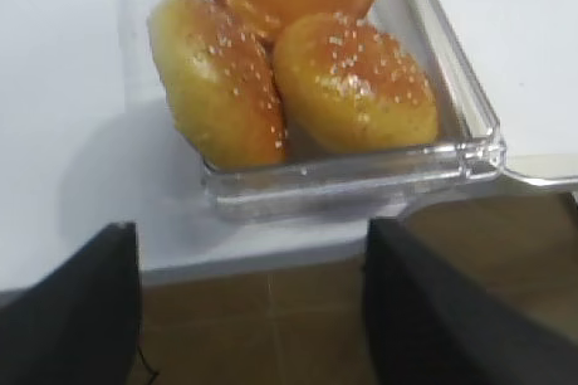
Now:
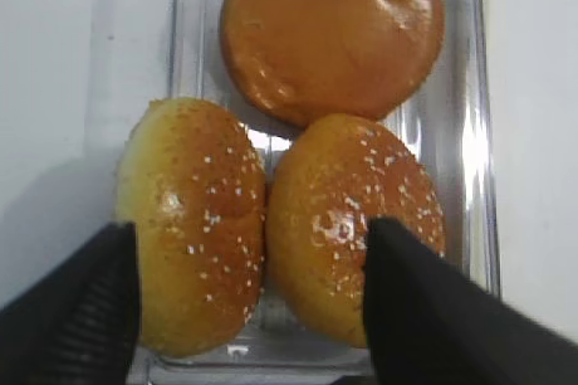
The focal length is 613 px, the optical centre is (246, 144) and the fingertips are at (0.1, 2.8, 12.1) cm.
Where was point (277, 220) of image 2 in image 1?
[281, 67]
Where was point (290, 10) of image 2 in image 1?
out of view
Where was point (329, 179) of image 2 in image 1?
[314, 31]
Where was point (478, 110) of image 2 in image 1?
[433, 14]
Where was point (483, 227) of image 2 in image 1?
[463, 78]
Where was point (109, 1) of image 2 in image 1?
[128, 14]
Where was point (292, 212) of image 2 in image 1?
[291, 56]
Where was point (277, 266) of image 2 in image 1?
[289, 96]
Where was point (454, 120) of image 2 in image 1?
[416, 27]
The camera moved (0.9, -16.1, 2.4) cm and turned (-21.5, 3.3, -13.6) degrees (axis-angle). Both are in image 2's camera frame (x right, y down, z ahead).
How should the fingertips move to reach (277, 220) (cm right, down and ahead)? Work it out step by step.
Same point in image 1: (281, 67)
Lens distortion: small
With the camera's turn undone = (281, 67) rotated by (21.5, -3.3, 13.6) degrees = (297, -180)
Disparity in y = -180 - 220 = -400 px
Pixels from centre = -180 - 144 = -324 px
Depth = (focal length × move down - pixels from centre × move ahead) / disparity = (613 × (-16.1) - (-324) × 2.4) / (-400) = (-9869.3 - (-777.6)) / (-400) = -9091.7 / (-400) = 22.7 cm
Right of the camera = (x - centre x) × depth / focal length = (277 - 246) × 22.7 / 613 = 1.1 cm
Down from the camera = (y - centre y) × depth / focal length = (220 - 144) × 22.7 / 613 = 2.8 cm
Offset = (right, down, depth) - fingertips = (1.1, 2.8, 22.7) - (0.1, 2.8, 12.1) = (1.0, 0.0, 10.6) cm
Would closing now pinch that exact spot? no
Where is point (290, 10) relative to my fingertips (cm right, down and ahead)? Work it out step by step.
Same point in image 1: out of view, so can't triangulate
Depth by eye ≈ 25.5 cm
Right of the camera = (x - centre x) × depth / focal length = (290 - 246) × 25.5 / 613 = 1.8 cm
Down from the camera = (y - centre y) × depth / focal length = (10 - 144) × 25.5 / 613 = -5.6 cm
Offset = (right, down, depth) - fingertips = (1.8, -5.6, 25.5) - (0.1, 2.8, 12.1) = (1.7, -8.4, 13.4) cm
Would closing now pinch that exact spot? no
